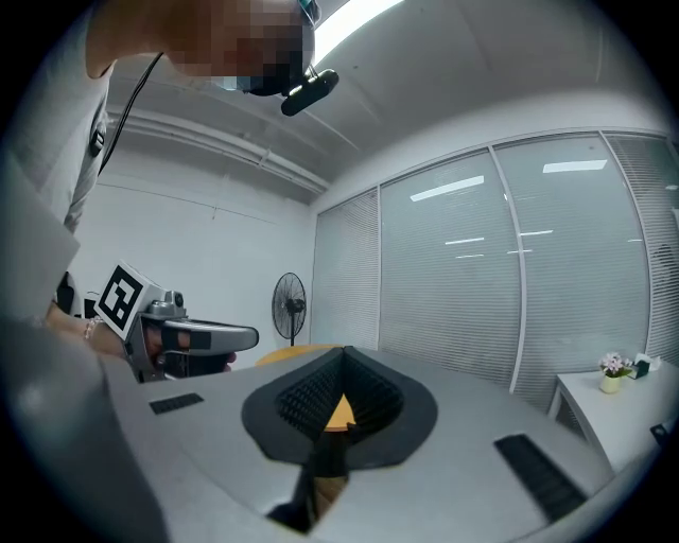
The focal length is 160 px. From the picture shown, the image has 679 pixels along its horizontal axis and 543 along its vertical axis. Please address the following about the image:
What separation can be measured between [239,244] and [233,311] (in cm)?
80.3

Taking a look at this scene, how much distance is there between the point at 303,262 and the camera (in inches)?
92.23

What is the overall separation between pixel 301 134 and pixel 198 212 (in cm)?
170.1

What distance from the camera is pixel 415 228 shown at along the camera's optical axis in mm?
1251

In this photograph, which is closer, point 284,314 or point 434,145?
point 434,145

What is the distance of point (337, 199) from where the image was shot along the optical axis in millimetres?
2024

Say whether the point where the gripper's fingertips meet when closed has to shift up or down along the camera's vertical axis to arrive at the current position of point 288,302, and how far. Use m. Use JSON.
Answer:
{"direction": "down", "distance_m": 0.332}

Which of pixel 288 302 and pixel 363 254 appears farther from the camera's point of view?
pixel 288 302

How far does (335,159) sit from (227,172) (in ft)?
5.12

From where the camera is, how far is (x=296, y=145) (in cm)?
214.2

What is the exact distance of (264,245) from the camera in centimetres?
197.8

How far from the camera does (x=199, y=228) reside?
1445 millimetres

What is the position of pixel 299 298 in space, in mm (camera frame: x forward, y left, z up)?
(1957, 538, -358)

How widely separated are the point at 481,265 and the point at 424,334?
0.64 metres

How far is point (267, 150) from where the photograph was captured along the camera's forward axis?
145.9 centimetres

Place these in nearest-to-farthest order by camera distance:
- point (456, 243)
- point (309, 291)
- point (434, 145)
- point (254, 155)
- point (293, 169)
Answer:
point (456, 243), point (434, 145), point (254, 155), point (293, 169), point (309, 291)

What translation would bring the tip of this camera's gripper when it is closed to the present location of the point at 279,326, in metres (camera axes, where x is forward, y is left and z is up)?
(1.756, 0.777, -0.645)

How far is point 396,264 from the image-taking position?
53.01 inches

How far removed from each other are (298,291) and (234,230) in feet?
3.61

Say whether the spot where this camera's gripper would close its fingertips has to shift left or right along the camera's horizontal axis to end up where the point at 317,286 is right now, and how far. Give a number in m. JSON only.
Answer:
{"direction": "left", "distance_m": 0.324}

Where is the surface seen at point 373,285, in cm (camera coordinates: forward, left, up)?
(148.7, -29.3, -14.9)

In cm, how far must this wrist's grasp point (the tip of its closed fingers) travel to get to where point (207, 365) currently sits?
18.1

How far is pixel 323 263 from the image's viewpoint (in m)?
2.08

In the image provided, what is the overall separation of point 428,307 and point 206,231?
7.714 feet

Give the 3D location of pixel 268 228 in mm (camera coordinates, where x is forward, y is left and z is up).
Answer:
(2036, 1001, 564)

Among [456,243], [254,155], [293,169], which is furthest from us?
[293,169]
